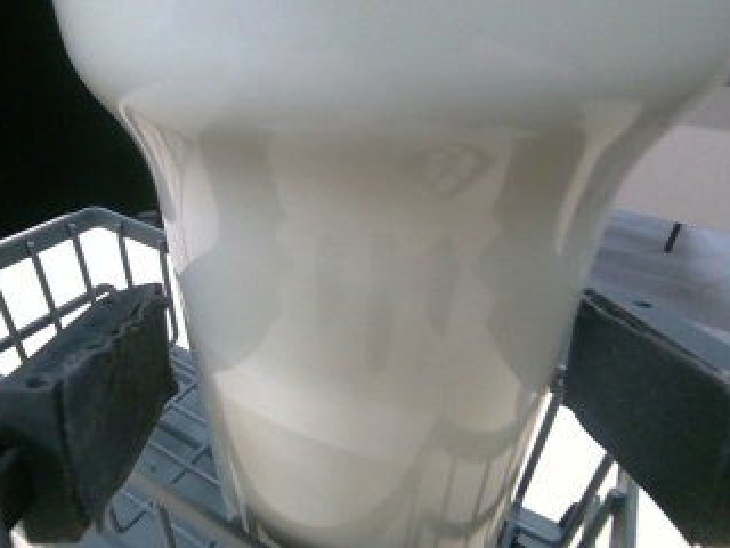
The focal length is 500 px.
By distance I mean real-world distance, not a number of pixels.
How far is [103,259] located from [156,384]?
1.162 feet

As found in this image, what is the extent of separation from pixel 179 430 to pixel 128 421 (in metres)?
0.177

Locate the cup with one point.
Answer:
[386,275]

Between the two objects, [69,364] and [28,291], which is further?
[28,291]

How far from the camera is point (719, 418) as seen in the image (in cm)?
6.9

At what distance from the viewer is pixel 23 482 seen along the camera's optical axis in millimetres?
62

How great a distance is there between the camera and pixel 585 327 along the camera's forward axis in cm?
9.3

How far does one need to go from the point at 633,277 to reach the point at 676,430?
188.9cm

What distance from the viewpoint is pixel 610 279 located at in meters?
1.739

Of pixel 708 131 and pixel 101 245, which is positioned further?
pixel 708 131

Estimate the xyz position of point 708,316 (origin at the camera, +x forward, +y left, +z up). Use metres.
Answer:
(1.595, -1.036, -0.128)

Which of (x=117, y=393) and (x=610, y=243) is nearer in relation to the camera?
(x=117, y=393)

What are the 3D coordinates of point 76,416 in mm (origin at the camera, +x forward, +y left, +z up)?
(64, 39, -20)

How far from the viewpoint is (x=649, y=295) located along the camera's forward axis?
5.484 ft

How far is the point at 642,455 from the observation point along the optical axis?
0.268 ft

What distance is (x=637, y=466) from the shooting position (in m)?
0.083

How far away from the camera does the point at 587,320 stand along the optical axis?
0.302ft
